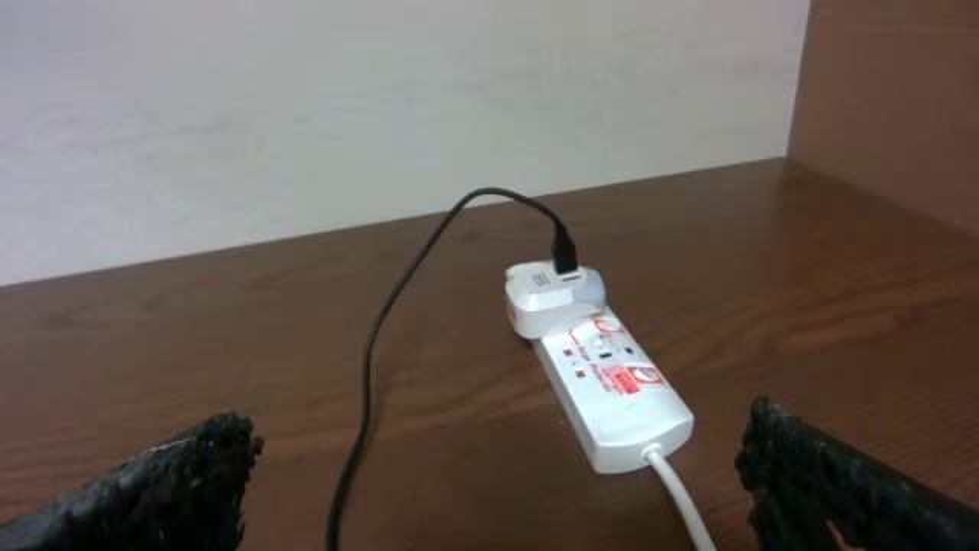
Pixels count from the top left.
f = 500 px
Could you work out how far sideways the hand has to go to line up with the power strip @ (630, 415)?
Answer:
Right by 82 mm
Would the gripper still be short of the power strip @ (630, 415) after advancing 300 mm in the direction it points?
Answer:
Nope
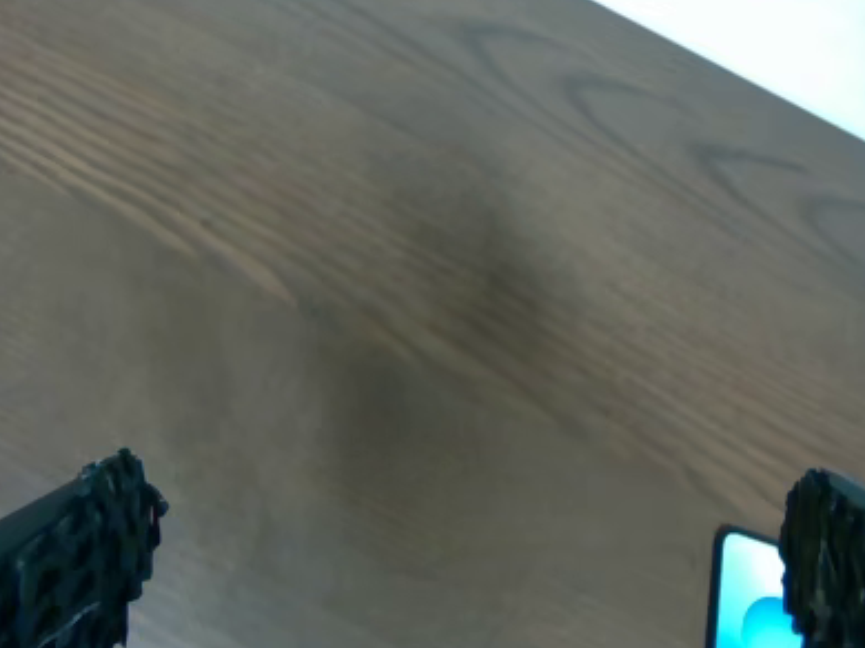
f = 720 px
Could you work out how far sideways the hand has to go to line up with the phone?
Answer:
Right by 152 mm
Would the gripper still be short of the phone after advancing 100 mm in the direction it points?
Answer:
Yep
